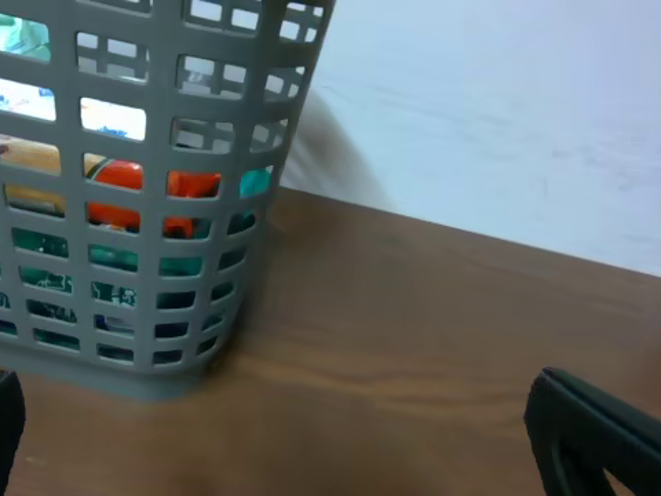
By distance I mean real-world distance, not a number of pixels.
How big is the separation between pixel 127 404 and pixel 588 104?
59.1 centimetres

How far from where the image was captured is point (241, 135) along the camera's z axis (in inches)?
7.22

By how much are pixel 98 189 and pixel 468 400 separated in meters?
0.305

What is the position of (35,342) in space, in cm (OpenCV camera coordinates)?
(-17.4, 5.6, 24.5)

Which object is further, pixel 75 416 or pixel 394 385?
pixel 394 385

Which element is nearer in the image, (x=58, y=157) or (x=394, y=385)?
(x=58, y=157)

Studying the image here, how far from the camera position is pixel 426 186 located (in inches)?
24.52

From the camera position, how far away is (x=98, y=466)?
23.3 cm

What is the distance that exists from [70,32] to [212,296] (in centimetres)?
14.5

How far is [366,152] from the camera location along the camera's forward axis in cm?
60.3

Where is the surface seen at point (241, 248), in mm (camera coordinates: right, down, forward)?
(-49, 0, 241)

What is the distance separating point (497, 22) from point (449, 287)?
305 millimetres

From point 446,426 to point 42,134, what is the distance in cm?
30.8

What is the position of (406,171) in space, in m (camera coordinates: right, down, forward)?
(0.101, -0.103, 0.614)

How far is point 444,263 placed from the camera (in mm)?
544

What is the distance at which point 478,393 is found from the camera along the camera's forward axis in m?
0.367

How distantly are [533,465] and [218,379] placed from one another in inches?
8.82

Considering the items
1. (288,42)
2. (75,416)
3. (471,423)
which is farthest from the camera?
(471,423)

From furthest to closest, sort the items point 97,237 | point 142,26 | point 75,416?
1. point 75,416
2. point 97,237
3. point 142,26

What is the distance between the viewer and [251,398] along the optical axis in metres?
0.301

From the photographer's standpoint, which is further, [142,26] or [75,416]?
[75,416]

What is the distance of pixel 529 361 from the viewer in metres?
0.421

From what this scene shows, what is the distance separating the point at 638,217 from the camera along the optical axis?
63.3cm
